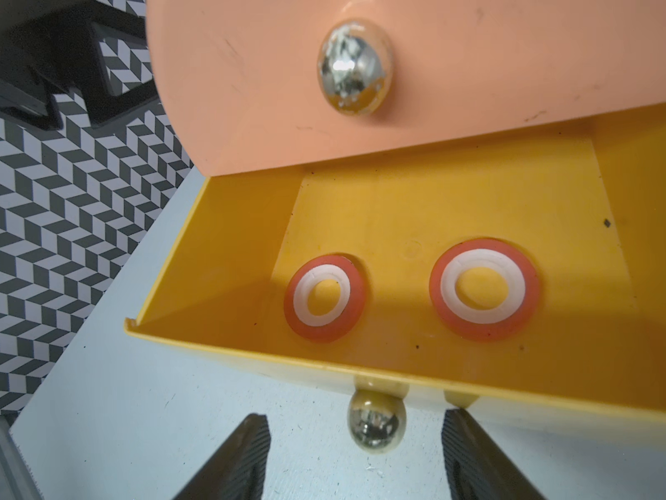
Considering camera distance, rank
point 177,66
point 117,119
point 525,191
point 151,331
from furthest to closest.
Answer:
point 117,119 > point 525,191 > point 151,331 > point 177,66

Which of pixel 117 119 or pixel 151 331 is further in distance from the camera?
pixel 117 119

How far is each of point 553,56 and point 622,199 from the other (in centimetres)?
10.0

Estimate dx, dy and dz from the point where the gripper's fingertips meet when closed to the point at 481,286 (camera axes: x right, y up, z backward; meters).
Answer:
(0.072, 0.036, -0.050)

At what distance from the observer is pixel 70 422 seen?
346 mm

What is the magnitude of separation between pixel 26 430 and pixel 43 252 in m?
0.236

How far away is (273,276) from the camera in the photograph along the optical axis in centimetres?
20.1

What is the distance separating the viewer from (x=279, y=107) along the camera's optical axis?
4.01 inches

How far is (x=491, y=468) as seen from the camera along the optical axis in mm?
62

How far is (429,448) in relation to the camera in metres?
0.201

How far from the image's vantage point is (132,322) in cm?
12.6

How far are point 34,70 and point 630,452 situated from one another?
0.394 metres

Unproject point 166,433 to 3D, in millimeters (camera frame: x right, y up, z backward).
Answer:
(-175, -180, -285)

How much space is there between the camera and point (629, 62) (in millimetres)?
69

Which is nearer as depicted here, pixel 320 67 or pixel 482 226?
pixel 320 67

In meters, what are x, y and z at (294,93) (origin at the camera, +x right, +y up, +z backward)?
(-0.013, 0.049, -0.096)

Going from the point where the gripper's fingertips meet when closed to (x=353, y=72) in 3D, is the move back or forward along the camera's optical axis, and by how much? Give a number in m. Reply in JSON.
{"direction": "back", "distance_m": 0.022}

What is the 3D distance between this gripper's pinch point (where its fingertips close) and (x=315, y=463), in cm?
17.1

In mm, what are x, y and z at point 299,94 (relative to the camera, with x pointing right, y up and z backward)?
(-11, 49, -96)

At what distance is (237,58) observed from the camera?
0.093 meters

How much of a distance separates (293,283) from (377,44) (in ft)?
0.457

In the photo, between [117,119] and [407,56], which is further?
[117,119]

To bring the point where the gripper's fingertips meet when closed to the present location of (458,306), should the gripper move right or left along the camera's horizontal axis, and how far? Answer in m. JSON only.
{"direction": "right", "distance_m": 0.060}

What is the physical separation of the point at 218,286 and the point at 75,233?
18.41 inches

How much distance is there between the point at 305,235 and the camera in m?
0.204

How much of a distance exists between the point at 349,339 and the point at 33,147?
544mm

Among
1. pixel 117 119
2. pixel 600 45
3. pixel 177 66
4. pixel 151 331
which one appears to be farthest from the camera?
pixel 117 119
